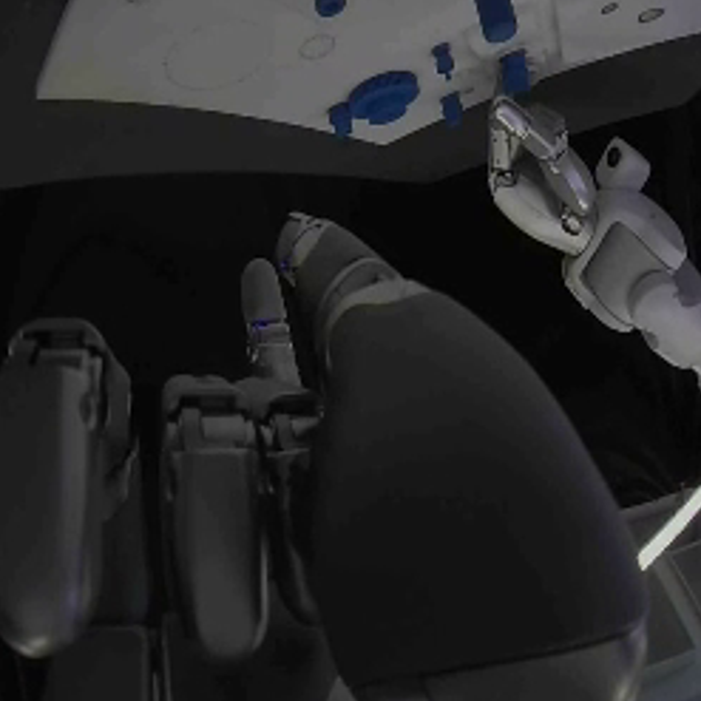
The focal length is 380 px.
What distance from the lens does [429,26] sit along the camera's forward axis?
214 millimetres

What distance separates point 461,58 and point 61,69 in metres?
0.279

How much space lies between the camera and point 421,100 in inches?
13.53

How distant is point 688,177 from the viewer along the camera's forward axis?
0.928 meters

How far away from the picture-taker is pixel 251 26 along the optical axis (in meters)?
0.170

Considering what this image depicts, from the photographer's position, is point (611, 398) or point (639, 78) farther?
point (611, 398)

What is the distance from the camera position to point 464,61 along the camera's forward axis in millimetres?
271

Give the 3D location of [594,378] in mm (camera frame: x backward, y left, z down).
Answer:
(-981, -713, 69)

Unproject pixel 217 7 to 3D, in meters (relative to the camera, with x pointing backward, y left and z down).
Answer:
(-0.146, 0.063, -0.130)

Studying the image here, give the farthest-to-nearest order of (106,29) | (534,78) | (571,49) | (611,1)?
1. (534,78)
2. (571,49)
3. (611,1)
4. (106,29)

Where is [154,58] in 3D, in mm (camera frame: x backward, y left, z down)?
(-164, 104, -123)

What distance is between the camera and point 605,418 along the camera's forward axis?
995 millimetres

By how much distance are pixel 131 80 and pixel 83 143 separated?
7.5 centimetres

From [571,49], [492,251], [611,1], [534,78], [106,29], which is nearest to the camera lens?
[106,29]

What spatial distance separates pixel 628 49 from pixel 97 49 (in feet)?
1.417

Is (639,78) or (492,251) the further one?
(492,251)

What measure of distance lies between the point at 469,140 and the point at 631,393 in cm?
87.5

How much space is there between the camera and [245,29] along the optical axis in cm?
17.1

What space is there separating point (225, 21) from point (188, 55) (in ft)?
0.098

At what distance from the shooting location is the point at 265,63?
210mm

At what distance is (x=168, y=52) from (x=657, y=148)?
4.535ft

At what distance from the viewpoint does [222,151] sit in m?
0.329
